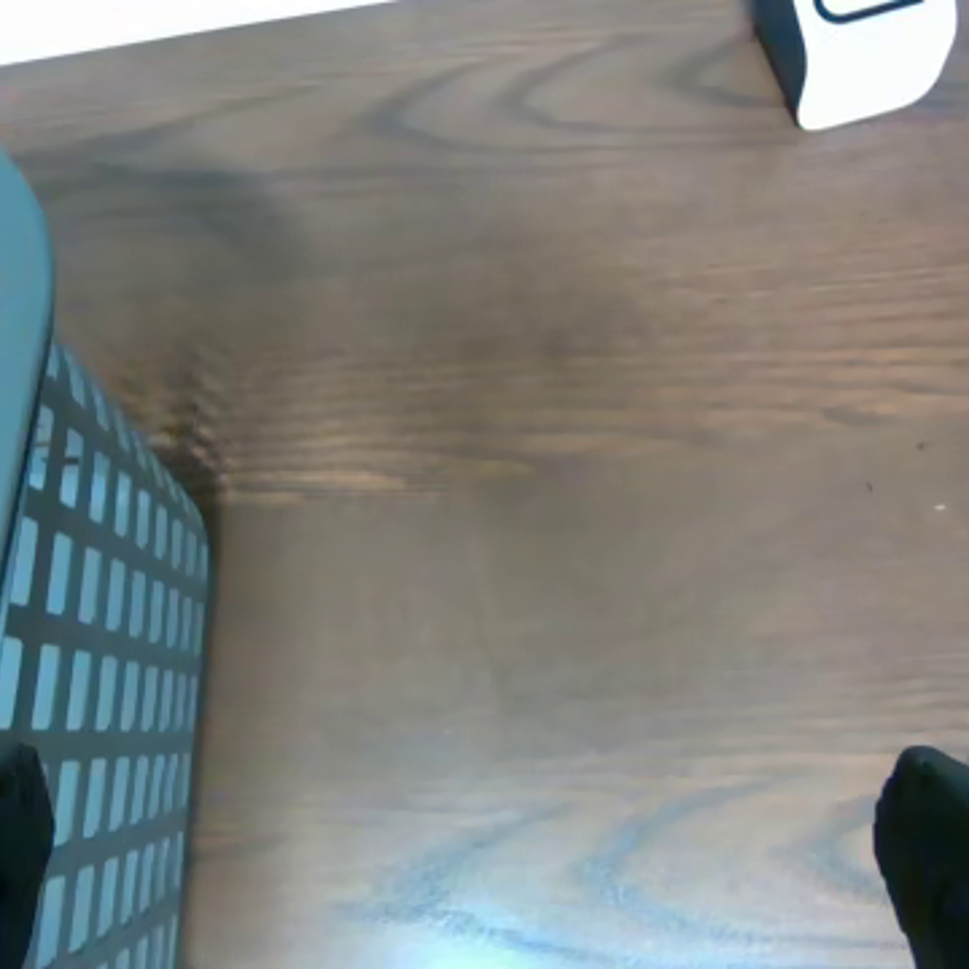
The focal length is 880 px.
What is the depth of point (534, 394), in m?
0.514
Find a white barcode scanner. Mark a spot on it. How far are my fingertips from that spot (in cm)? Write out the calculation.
Where the fingertips would meet: pixel (447, 795), depth ≈ 9.5 cm
White barcode scanner: pixel (859, 52), depth ≈ 49.5 cm
Ahead = object depth - fingertip depth = 49.5 - 9.5 = 40.0 cm
Right of the fingertips ≈ 23.1 cm
Down from the fingertips ≈ -28.1 cm
Distance = sqrt(ahead^2 + right^2 + down^2) = sqrt(40.0^2 + 23.1^2 + (-28.1)^2) = 54.1 cm
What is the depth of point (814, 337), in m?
0.508
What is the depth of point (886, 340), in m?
0.503
